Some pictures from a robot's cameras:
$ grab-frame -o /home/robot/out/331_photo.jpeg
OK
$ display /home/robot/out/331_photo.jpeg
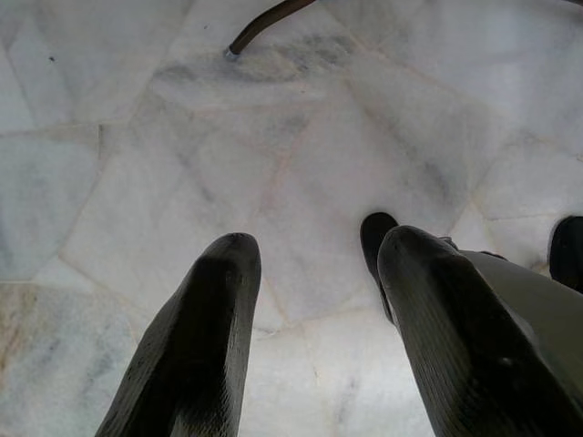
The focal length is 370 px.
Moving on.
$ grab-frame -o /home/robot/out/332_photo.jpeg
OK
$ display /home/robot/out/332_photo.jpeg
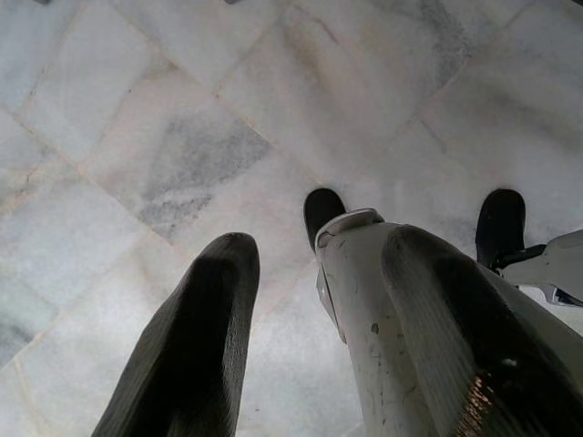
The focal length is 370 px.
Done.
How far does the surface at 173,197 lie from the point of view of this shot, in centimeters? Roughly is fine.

66

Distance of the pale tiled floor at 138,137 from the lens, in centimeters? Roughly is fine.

66

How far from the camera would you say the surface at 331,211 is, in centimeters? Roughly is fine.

62

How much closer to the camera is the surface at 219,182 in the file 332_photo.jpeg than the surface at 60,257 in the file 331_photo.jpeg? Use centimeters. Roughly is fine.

11

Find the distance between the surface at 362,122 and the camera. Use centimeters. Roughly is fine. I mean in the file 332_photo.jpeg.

64

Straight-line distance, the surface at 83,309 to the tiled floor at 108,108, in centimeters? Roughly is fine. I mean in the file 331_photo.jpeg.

42

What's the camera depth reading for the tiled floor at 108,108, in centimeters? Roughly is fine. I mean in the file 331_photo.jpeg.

76

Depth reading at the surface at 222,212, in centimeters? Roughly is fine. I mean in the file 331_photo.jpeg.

71

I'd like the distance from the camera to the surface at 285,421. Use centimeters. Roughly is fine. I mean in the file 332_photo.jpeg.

68

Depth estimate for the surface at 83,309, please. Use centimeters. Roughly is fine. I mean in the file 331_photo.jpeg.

75

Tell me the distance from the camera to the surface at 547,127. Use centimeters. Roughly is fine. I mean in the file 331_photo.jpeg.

63

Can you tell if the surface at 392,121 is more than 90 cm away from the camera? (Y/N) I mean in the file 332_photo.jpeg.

N.

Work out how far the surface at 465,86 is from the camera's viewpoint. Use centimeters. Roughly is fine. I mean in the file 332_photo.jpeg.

62

